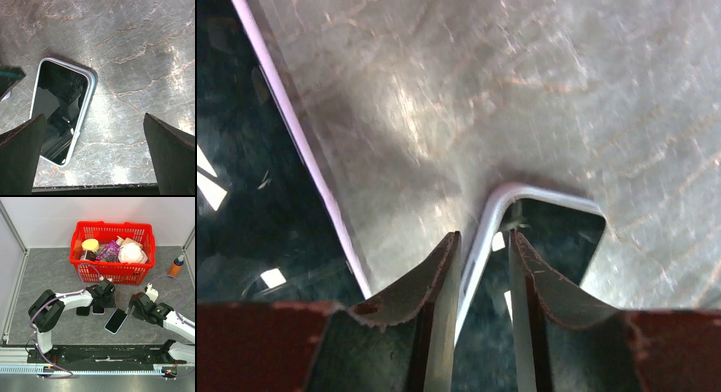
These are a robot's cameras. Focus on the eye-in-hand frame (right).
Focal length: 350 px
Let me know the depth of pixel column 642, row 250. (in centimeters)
about 24.7 cm
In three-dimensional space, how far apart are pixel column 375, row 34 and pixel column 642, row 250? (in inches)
about 8.8 in
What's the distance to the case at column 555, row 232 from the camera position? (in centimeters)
about 19.7 cm
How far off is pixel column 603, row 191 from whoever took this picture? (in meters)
about 0.211 m
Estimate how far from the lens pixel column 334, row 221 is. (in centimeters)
about 14.4 cm
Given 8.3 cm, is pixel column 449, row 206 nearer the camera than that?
no
